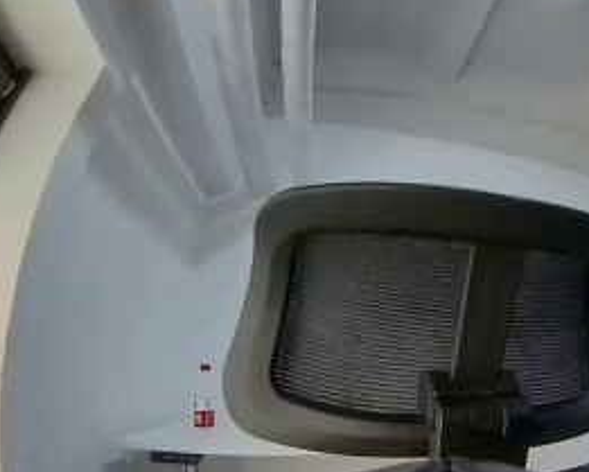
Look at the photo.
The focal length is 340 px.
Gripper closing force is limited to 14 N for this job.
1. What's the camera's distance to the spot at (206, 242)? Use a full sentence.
In camera coordinates, the spot at (206, 242) has a depth of 1.75 metres.
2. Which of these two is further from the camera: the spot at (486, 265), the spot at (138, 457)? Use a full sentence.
From the camera's viewpoint, the farther of the spot at (486, 265) and the spot at (138, 457) is the spot at (138, 457).
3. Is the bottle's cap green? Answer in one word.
Red
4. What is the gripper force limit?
The gripper closing force is limited to 14 N.
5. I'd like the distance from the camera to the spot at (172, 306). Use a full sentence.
In camera coordinates, the spot at (172, 306) has a depth of 1.53 metres.
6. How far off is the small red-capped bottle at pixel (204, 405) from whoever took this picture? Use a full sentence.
In this image, the depth of the small red-capped bottle at pixel (204, 405) is roughly 1.01 metres.
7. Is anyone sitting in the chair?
No, nobody is.
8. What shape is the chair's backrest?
A wide, rounded rectangle
